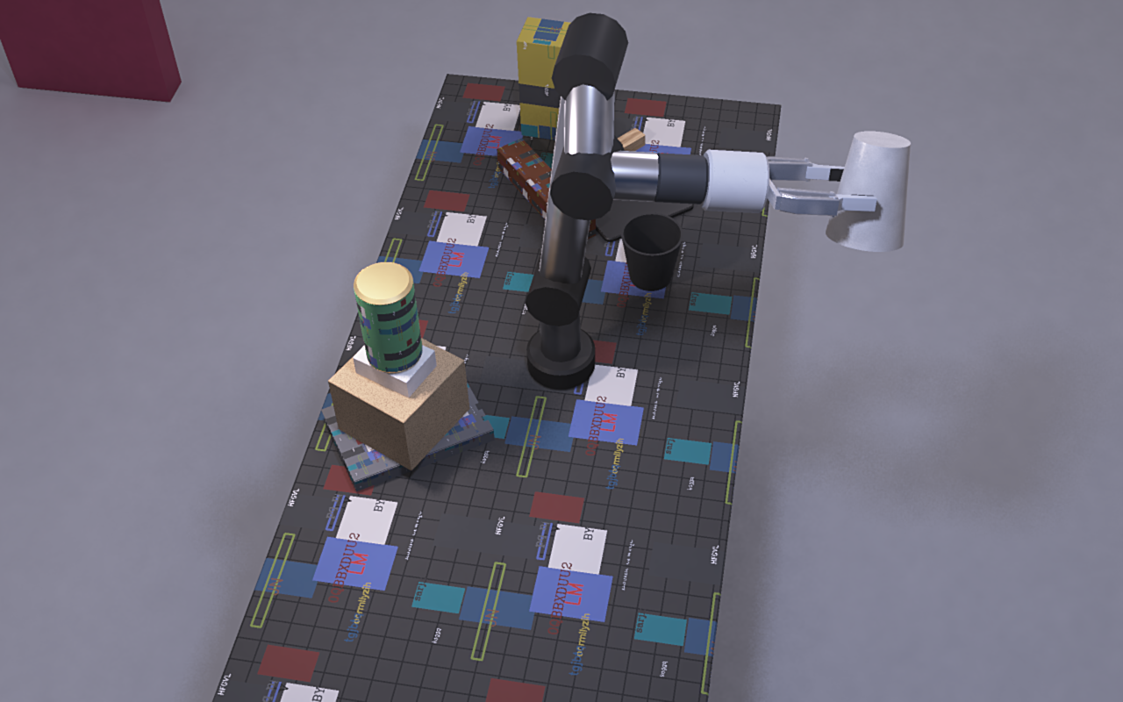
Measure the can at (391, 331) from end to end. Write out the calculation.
Physical size ≈ 13.1 cm
Endpoints: (379, 262), (399, 371)
Apparent size = √((399 − 379)² + (371 − 262)²) = 111 px
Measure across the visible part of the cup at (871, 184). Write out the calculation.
Physical size ≈ 12.4 cm
Endpoints: (862, 249), (879, 132)
Apparent size = √((879 − 862)² + (249 − 132)²) = 118 px
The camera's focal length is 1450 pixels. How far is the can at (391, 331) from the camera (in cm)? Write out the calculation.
Depth = focal length × physical size / apparent size = 1450 × 13.1 / 111 = 171.1 cm
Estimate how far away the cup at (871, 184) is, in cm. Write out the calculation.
Depth = focal length × physical size / apparent size = 1450 × 12.4 / 118 = 152.4 cm
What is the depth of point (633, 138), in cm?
213.7
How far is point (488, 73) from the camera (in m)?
3.294
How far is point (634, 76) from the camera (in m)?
3.273
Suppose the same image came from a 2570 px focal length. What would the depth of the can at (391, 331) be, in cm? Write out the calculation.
Depth = focal length × physical size / apparent size = 2570 × 13.1 / 111 = 303.3 cm
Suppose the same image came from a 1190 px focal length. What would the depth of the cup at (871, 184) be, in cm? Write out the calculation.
Depth = focal length × physical size / apparent size = 1190 × 12.4 / 118 = 125.1 cm
